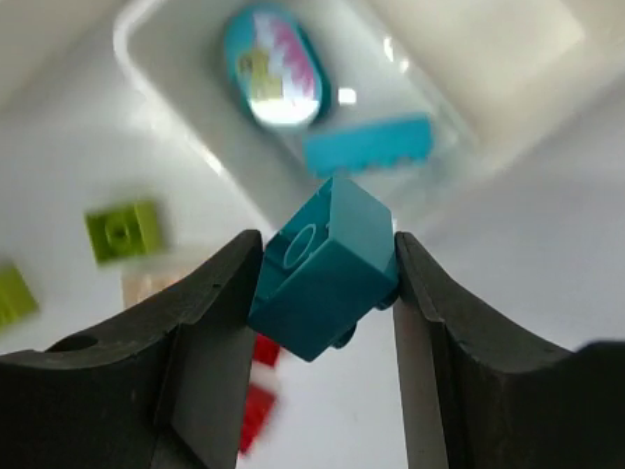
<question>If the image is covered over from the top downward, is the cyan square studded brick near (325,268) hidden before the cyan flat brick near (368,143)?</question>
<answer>no</answer>
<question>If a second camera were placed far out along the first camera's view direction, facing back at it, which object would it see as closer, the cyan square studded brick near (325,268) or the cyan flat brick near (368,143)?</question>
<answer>the cyan flat brick</answer>
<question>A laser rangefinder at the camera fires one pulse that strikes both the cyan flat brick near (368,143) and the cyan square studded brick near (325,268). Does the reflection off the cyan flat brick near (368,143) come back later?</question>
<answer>yes</answer>
